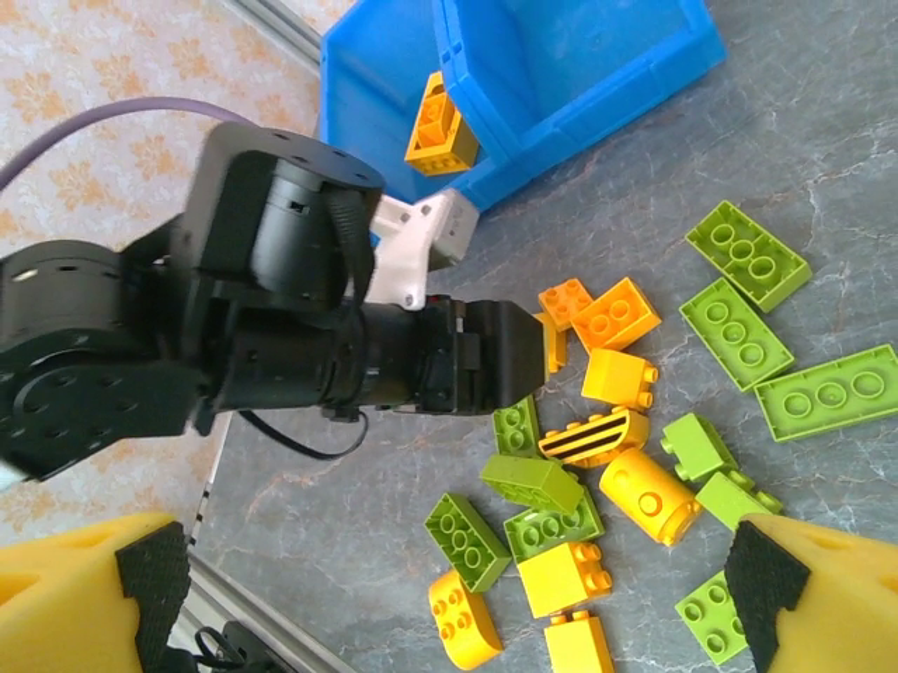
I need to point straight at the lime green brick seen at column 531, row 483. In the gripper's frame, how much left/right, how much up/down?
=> Right: 4.5 centimeters; down: 15.3 centimeters
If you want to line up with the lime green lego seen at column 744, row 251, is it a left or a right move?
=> Right
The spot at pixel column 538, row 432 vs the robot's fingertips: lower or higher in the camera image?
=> Higher
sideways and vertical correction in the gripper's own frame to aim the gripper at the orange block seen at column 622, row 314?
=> Right: 11.0 centimeters; down: 7.5 centimeters
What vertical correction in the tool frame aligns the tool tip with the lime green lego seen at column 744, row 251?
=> Down: 2.5 centimeters
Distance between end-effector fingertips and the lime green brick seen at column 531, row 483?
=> Approx. 24.6 centimeters
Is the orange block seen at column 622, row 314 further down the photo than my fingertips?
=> No
